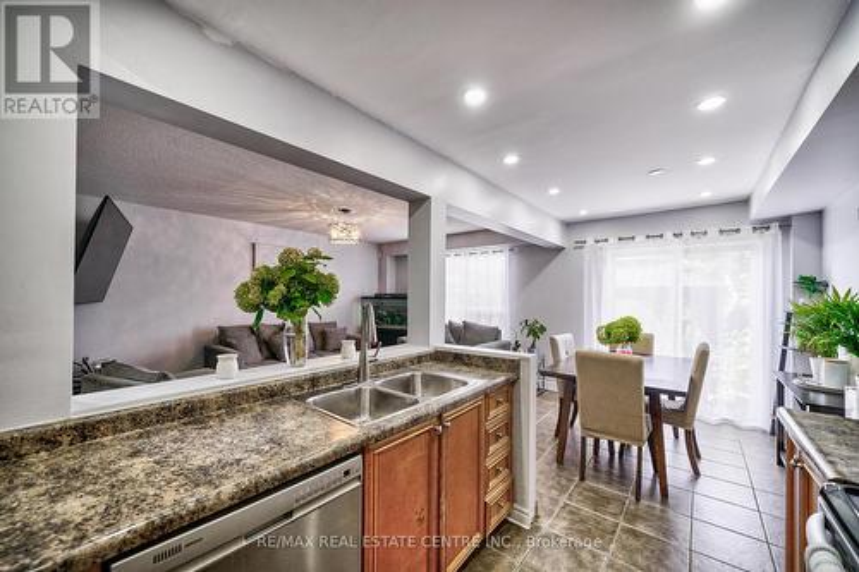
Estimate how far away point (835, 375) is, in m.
1.90
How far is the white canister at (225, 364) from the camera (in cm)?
147.8
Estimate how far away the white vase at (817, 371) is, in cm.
212.1
